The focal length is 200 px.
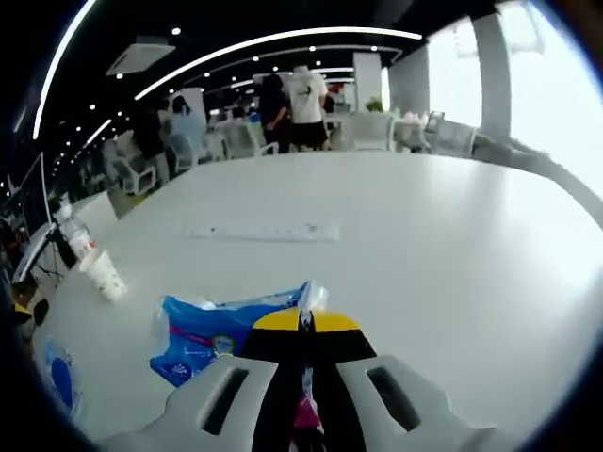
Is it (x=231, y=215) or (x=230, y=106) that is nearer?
(x=231, y=215)

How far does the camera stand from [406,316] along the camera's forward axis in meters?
0.176

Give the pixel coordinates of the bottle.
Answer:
(73, 235)

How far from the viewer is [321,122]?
7.174 feet

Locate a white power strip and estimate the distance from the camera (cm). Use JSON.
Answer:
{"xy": [261, 233], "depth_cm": 34.0}

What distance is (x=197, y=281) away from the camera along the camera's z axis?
0.817 feet

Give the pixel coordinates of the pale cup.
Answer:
[103,273]

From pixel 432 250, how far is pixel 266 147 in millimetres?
2101

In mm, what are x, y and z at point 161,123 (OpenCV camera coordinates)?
(-1980, -1356, 1972)

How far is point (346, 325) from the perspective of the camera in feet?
0.285

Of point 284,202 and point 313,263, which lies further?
point 284,202

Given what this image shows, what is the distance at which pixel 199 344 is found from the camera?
0.100 m

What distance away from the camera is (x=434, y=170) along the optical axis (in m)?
0.550

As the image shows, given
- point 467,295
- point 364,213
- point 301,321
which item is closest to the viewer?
point 301,321

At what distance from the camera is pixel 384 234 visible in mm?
303

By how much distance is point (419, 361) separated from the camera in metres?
0.130

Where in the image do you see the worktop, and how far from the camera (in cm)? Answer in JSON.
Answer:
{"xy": [452, 246], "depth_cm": 25.3}

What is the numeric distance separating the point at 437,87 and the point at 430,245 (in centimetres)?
402.2

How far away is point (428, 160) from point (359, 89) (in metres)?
4.856

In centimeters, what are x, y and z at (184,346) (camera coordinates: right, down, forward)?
(-8.1, 8.3, 9.6)

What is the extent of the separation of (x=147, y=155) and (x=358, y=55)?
17.055 ft
